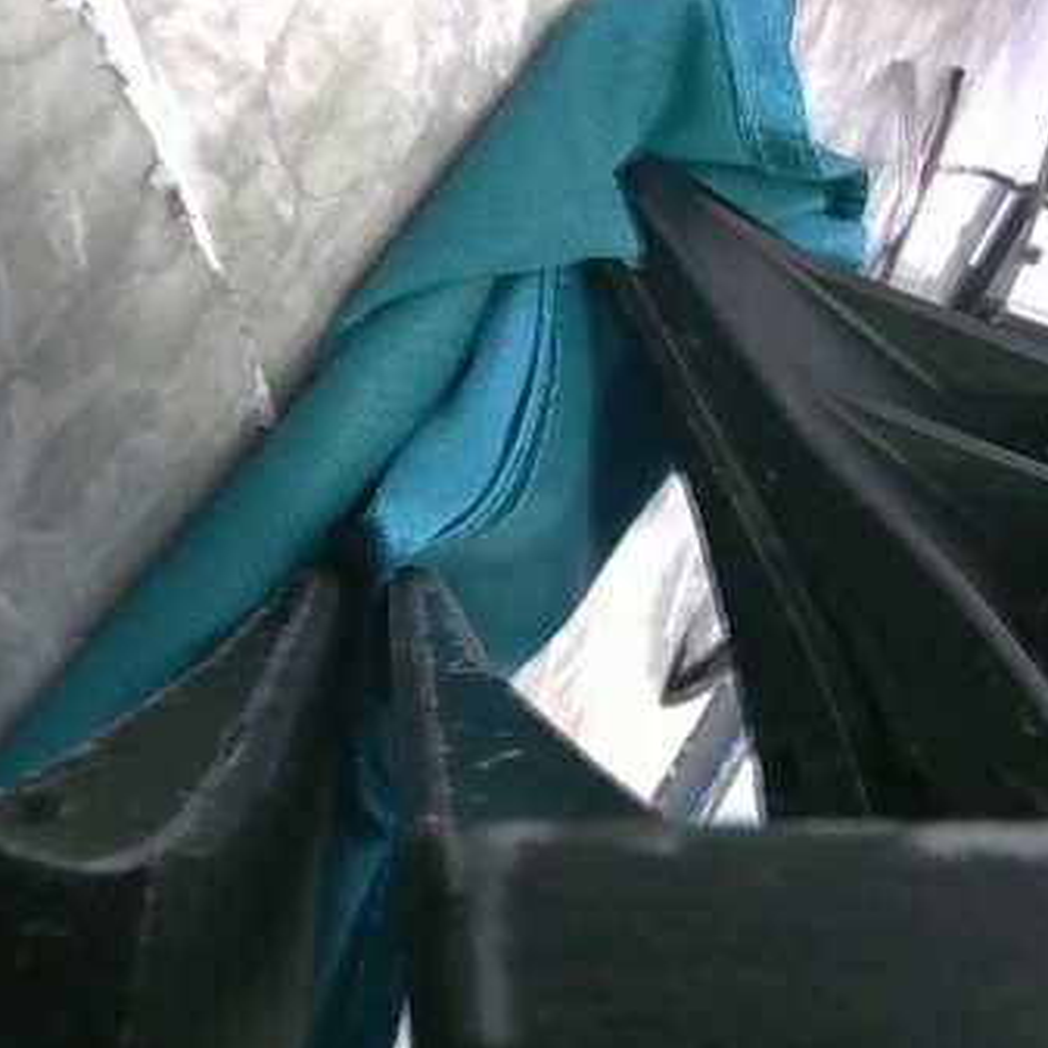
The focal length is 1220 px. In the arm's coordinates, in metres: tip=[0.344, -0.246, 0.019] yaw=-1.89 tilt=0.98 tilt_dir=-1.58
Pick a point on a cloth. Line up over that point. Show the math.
Cloth: pixel (471, 424)
Where the gripper would land: (361, 590)
Gap right in the picture ≈ 0.015 m
Gap up in the picture ≈ 0.019 m
Picture right, in the arm's axes = (cos(yaw), sin(yaw)) = (cos(-1.89), sin(-1.89)) = (-0.314, -0.949)
Picture up, in the arm's axes = (-sin(yaw), cos(yaw)) = (0.949, -0.314)
Move = gap right × picture right + gap up × picture up = 0.015 × (-0.314, -0.949) + 0.019 × (0.949, -0.314) = (0.013, -0.020) m
Goal = tip + move = (0.344, -0.246) + (0.013, -0.020) = (0.357, -0.266) m
Length of the move = √(0.013² + (-0.020)²) = 0.024 m
Already lined up (within 0.02 m)? 0.024 ≥ 0.02, so no
